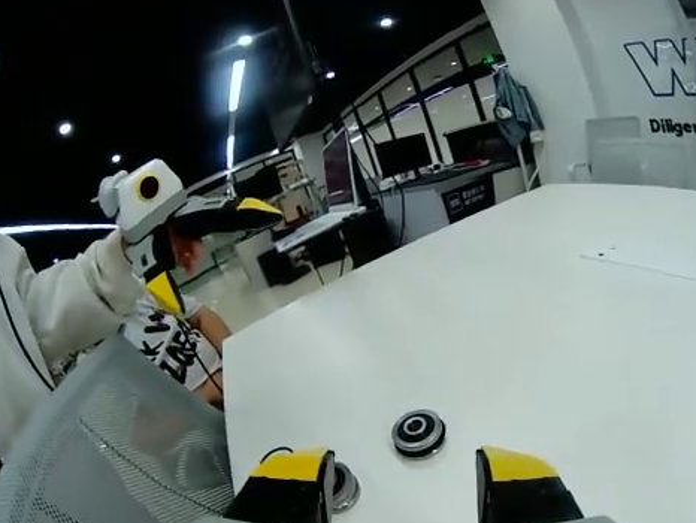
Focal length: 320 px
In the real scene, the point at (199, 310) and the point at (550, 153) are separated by 258.9 centimeters, point to point.
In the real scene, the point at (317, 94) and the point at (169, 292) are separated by 59.7 centimeters, point to point.
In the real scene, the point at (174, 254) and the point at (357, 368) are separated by 25.8 centimeters, point to point.
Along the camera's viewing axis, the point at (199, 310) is 90.1 centimeters out.
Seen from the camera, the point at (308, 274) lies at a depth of 407.1 centimeters.
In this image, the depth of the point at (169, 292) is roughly 21.8 centimeters.
